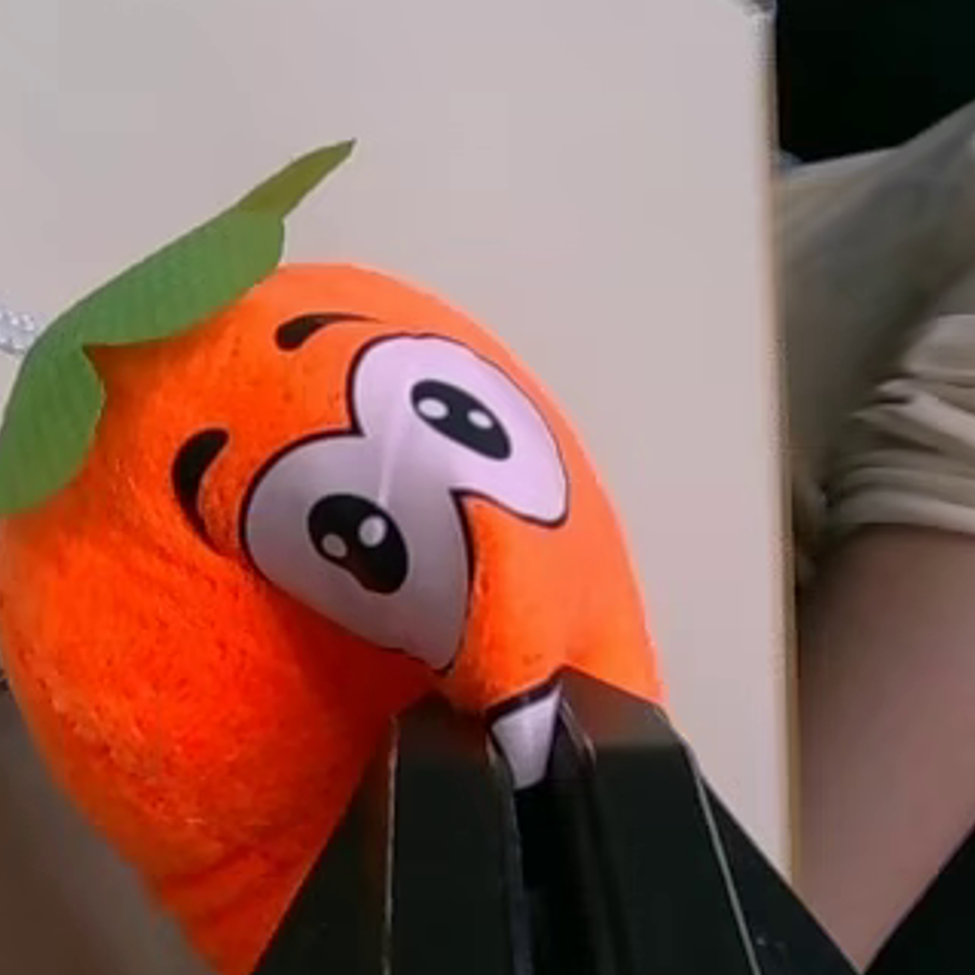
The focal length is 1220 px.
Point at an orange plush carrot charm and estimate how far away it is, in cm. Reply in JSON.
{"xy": [316, 515], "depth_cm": 9.2}
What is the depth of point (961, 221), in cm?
41.1
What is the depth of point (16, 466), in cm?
10.2
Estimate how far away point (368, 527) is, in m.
0.090
